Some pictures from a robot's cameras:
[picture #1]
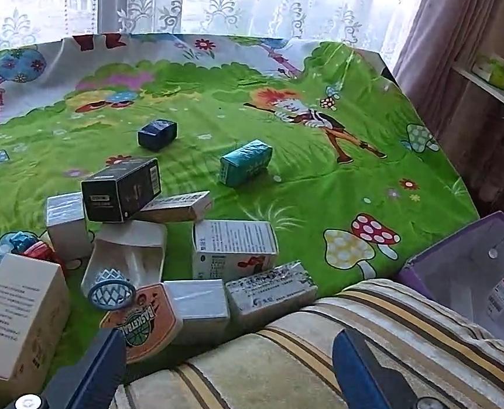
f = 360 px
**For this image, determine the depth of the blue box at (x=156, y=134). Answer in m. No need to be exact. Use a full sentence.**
The z-distance from the camera to the blue box at (x=156, y=134) is 0.43 m.

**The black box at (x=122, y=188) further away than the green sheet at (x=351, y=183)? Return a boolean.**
False

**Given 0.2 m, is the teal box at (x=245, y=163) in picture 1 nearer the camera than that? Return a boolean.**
False

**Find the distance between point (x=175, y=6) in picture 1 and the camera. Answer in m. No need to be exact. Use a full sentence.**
The range from the camera to point (x=175, y=6) in picture 1 is 0.70 m.

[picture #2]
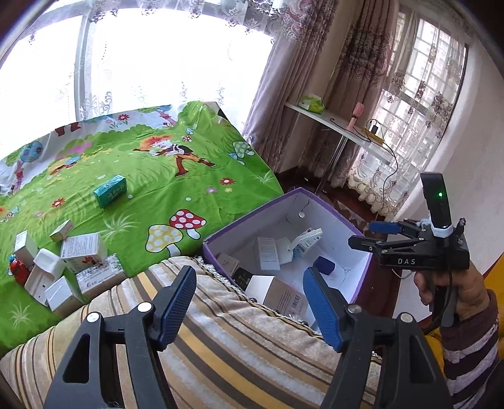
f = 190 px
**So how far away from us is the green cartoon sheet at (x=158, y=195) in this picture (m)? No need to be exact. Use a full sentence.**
From where the picture was taken, the green cartoon sheet at (x=158, y=195) is about 0.35 m away.

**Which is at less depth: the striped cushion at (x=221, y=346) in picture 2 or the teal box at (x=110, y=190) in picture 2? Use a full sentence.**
The nearer to the camera, of the striped cushion at (x=221, y=346) in picture 2 and the teal box at (x=110, y=190) in picture 2, is the striped cushion.

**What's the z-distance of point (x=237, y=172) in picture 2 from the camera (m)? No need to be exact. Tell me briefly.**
The depth at point (x=237, y=172) in picture 2 is 0.46 m.

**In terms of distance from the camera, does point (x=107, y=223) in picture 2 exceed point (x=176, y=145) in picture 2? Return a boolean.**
False

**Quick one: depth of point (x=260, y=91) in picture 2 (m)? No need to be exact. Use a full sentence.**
The distance between the lens and point (x=260, y=91) in picture 2 is 0.92 m.

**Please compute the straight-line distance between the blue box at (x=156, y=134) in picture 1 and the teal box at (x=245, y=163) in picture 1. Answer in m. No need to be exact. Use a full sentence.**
From the blue box at (x=156, y=134) in picture 1 to the teal box at (x=245, y=163) in picture 1 it is 0.12 m.

